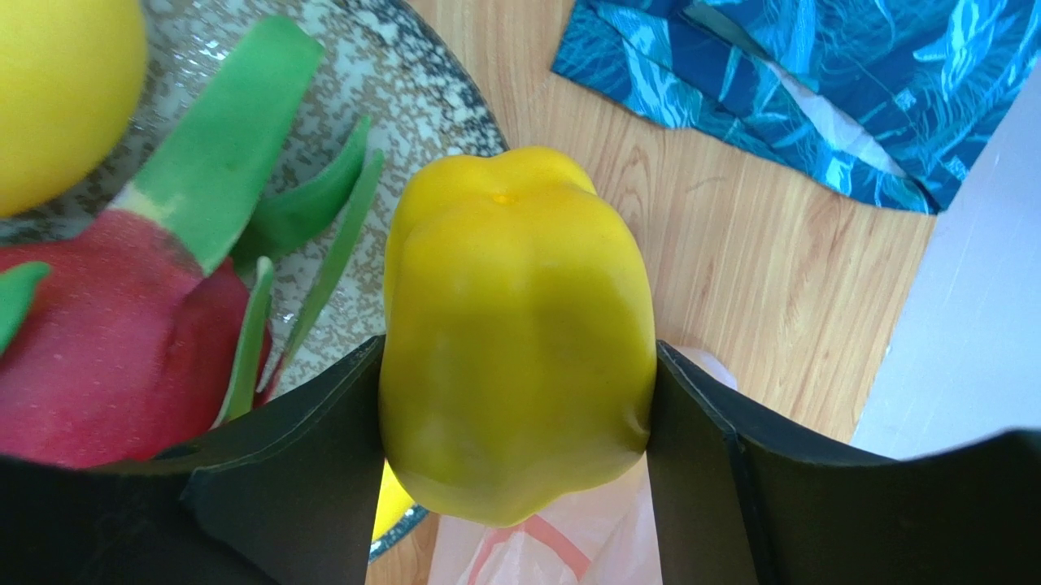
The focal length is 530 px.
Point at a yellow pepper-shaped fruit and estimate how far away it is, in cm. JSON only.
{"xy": [514, 329], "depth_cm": 10.8}
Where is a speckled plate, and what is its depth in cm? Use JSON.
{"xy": [410, 79], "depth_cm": 17.8}
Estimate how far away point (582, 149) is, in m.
0.239
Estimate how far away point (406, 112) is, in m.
0.184
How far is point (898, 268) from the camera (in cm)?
42.6
